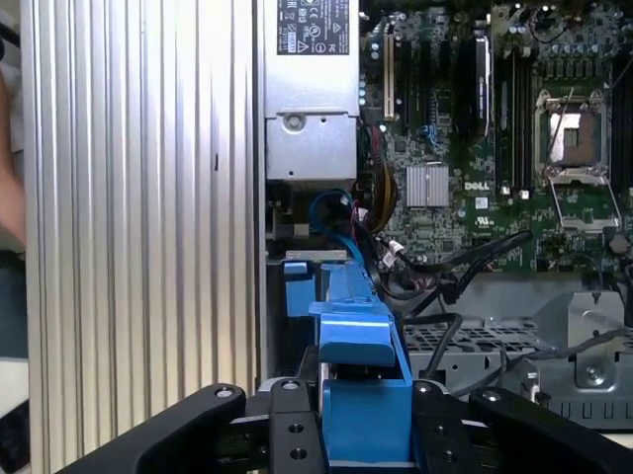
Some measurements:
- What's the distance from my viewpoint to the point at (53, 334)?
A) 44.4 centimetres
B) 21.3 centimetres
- A)
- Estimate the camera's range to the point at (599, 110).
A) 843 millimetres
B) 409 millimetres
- B)
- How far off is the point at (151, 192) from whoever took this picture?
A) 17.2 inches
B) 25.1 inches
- A)
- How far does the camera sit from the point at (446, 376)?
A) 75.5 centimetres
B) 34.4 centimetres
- B)
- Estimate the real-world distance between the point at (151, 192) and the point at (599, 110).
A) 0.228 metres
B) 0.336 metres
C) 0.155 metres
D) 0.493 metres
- D)
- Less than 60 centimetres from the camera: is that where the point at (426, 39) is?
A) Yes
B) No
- A)
